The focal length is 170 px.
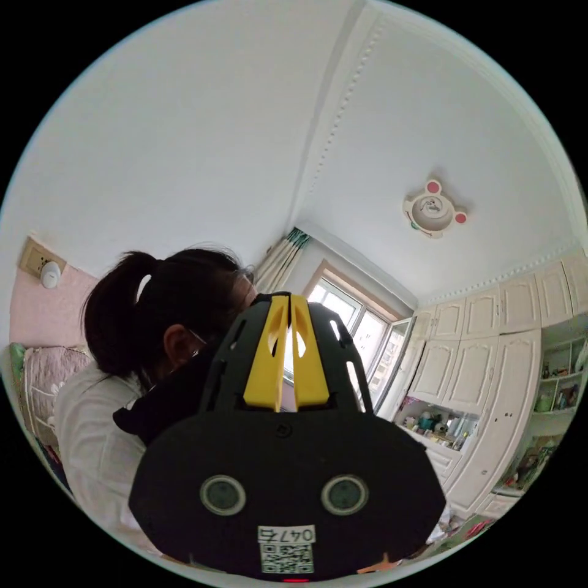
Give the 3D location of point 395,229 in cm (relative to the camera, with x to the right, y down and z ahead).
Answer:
(156.6, -107.2, 230.3)

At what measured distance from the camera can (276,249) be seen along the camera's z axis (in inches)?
132.39

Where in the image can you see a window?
(355, 331)

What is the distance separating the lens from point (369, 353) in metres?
3.608

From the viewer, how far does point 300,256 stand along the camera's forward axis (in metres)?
3.473

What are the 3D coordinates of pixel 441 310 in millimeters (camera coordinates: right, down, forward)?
(2667, 218, 2470)

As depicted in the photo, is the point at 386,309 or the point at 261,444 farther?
the point at 386,309

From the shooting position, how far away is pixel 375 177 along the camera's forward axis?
1.833 metres

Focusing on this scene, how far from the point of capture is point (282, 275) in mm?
3290

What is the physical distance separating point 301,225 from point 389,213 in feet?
5.765

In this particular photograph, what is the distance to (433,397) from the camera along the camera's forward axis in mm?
1688

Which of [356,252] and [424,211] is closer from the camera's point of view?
[424,211]

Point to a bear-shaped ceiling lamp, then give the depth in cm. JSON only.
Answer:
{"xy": [433, 208], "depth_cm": 162.8}

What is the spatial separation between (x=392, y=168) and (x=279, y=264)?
2498mm

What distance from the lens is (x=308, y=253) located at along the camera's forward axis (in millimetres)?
3494

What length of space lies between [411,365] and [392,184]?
9.337ft

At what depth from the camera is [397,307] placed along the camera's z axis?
132.82 inches

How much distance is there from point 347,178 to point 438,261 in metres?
1.926

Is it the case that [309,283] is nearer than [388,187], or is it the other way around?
[388,187]
